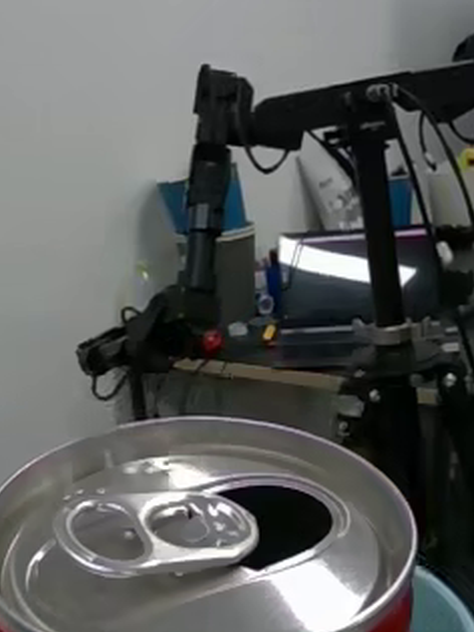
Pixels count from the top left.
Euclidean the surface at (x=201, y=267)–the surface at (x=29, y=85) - 3.3 feet
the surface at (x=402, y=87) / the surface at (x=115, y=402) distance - 4.2 feet
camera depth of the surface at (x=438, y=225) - 9.1 feet
